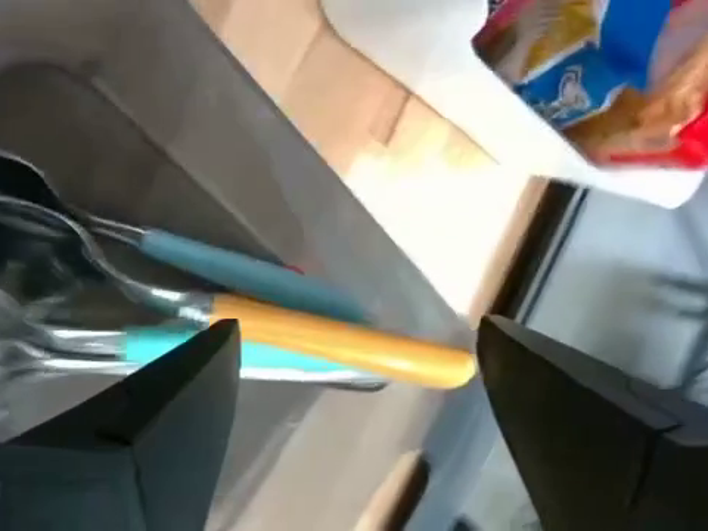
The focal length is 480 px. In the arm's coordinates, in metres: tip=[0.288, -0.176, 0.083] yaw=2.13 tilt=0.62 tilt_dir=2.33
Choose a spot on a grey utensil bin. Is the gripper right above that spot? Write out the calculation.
Grey utensil bin: pixel (77, 192)
Spot straight below the gripper: (248, 281)
Offset right in the picture ≈ -0.044 m
Offset up in the picture ≈ 0.029 m
Picture right, in the arm's axes = (cos(yaw), sin(yaw)) = (cos(2.13), sin(2.13)) = (-0.531, 0.848)
Picture up, in the arm's axes = (-sin(yaw), cos(yaw)) = (-0.848, -0.531)
Move = offset right * picture right + offset up * picture up = -0.044 * (-0.531, 0.848) + 0.029 * (-0.848, -0.531) = (-0.001, -0.053) m
New position = tip + move = (0.288, -0.176) + (-0.001, -0.053) = (0.287, -0.229) m
Distance to move = sqrt((-0.001)^2 + (-0.053)^2) = 0.053 m
Lined up (within 0.02 m)? 0.053 >= 0.02, so no
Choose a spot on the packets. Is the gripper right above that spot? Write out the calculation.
Packets: pixel (624, 74)
Spot straight below the gripper: (248, 281)
Offset right in the picture ≈ 0.085 m
Offset up in the picture ≈ 0.064 m
Picture right, in the arm's axes = (cos(yaw), sin(yaw)) = (cos(2.13), sin(2.13)) = (-0.531, 0.848)
Picture up, in the arm's axes = (-sin(yaw), cos(yaw)) = (-0.848, -0.531)
Move = offset right * picture right + offset up * picture up = 0.085 * (-0.531, 0.848) + 0.064 * (-0.848, -0.531) = (-0.099, 0.038) m
New position = tip + move = (0.288, -0.176) + (-0.099, 0.038) = (0.189, -0.138) m
Distance to move = sqrt((-0.099)^2 + 0.038^2) = 0.106 m
Lined up (within 0.02 m)? 0.106 >= 0.02, so no
